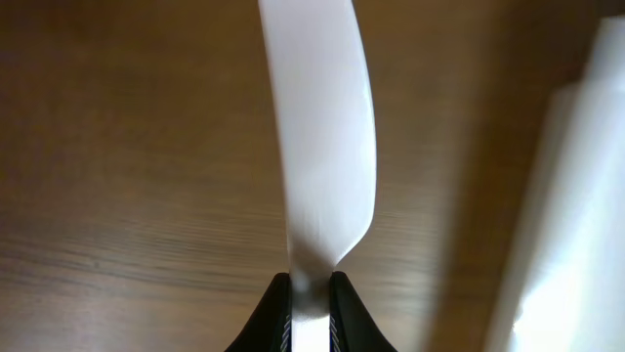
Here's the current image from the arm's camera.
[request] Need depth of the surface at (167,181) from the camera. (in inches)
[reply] 7.8 inches
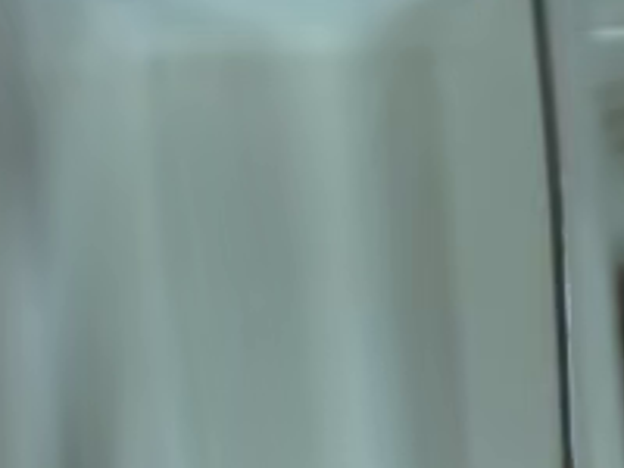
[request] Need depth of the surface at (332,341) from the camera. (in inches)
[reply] 8.1 inches
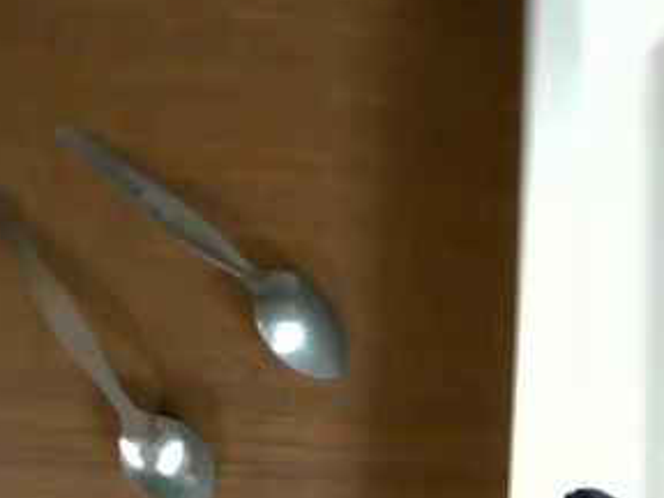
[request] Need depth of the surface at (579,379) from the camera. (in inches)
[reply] 11.1 inches
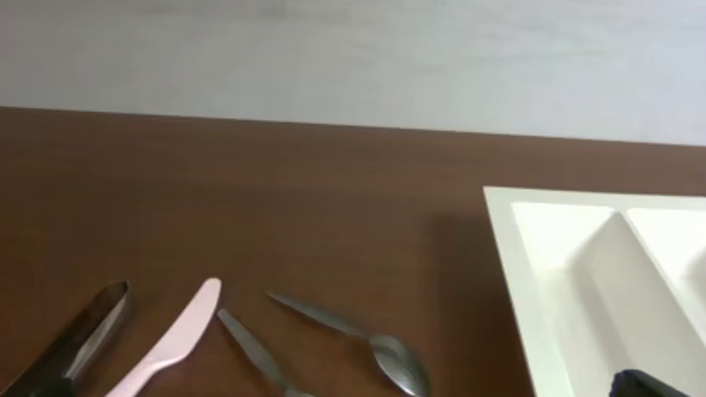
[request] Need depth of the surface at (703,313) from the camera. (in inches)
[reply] 14.6 inches
